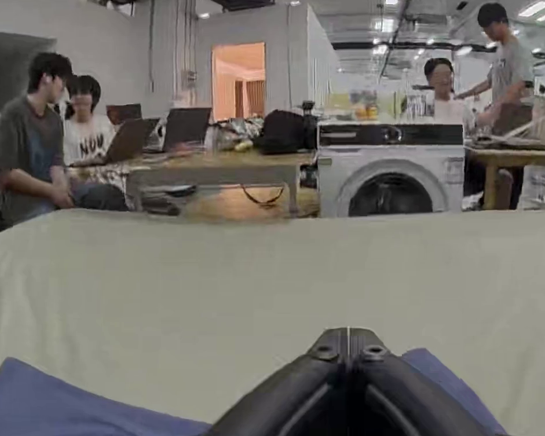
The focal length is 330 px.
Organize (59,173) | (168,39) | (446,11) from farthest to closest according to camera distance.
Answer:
(446,11), (168,39), (59,173)

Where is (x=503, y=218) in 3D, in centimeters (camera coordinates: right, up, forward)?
(68.6, -1.2, 82.2)

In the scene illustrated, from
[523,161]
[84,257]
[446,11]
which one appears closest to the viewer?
[84,257]

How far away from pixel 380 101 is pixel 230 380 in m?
1.477

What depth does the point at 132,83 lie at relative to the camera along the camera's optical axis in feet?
17.925

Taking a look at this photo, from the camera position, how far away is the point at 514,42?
1.514m

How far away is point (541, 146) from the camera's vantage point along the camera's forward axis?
3.294 feet

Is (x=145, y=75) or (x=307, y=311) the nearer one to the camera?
(x=307, y=311)

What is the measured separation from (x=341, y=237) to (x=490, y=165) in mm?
792

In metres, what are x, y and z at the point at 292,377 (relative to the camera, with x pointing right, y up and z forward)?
(0.004, -0.044, 0.085)

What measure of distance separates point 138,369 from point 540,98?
1.591 metres

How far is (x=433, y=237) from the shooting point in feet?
2.463

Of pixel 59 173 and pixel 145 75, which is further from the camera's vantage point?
pixel 145 75

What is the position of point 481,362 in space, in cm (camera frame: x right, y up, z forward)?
(24.4, -18.7, 32.5)

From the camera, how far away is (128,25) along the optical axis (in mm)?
5174

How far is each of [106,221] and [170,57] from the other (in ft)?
18.261

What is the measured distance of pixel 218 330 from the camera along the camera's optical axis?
478 mm

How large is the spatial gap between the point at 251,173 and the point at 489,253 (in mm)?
879

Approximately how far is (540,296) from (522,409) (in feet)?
0.863

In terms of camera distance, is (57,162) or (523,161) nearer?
(523,161)

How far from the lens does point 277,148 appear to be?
48.09 inches

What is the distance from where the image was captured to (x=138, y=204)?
4.999 feet

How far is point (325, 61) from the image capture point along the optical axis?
22.577ft
